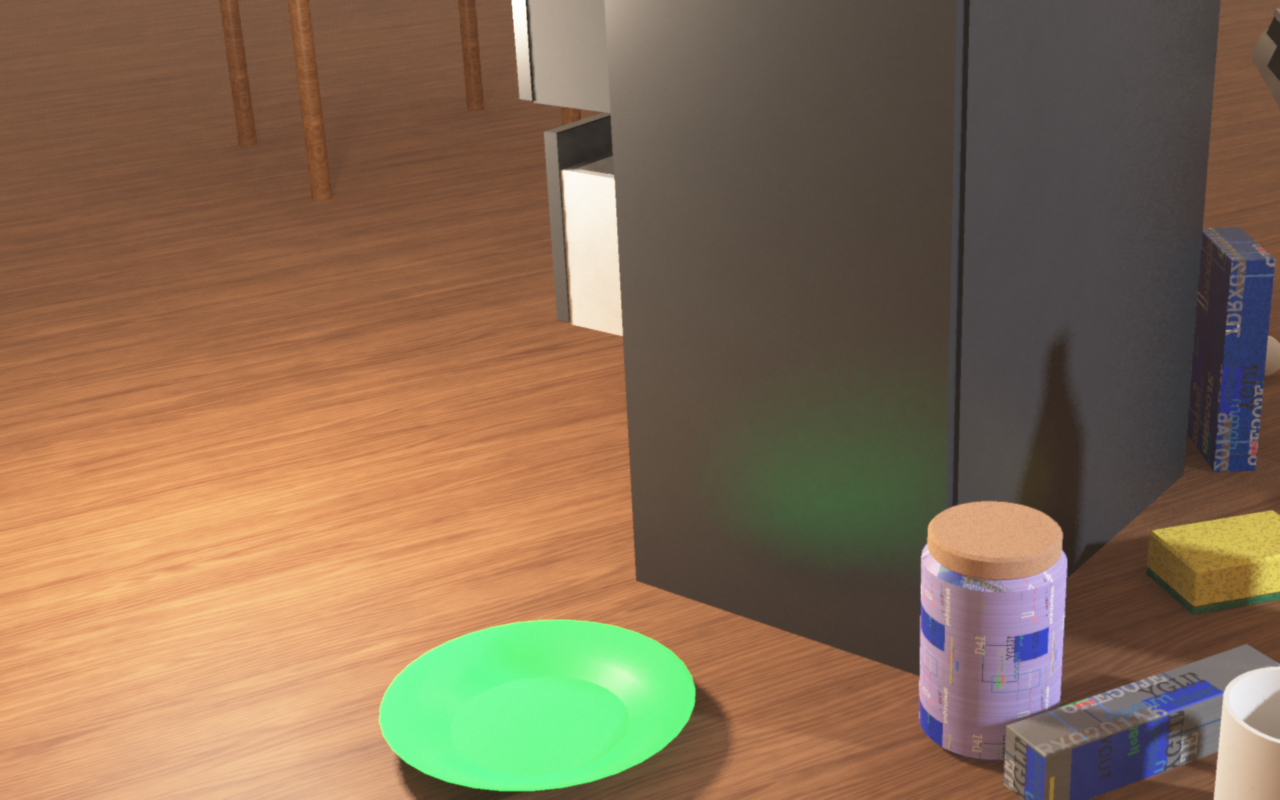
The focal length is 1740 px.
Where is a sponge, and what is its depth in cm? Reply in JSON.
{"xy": [1218, 562], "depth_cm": 122.7}
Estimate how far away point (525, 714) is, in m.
1.147
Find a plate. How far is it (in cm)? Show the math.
Pixel: (537, 705)
Edge pixels: (380, 721), (694, 689)
Size in pixels = √((694 − 380)² + (721 − 689)²) = 316 px
Actual size ≈ 20.3 cm
Distance from the camera = focal length × actual size / size in pixels = 1740 × 20.3 / 316 = 111.8 cm
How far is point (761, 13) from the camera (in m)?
1.080
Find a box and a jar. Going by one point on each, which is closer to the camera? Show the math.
Box: at (1230, 348), depth ≈ 140.5 cm
Jar: at (989, 624), depth ≈ 103.6 cm
Compare the depths: 103.6 < 140.5
Closer to the camera: jar
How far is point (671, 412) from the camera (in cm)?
123.9
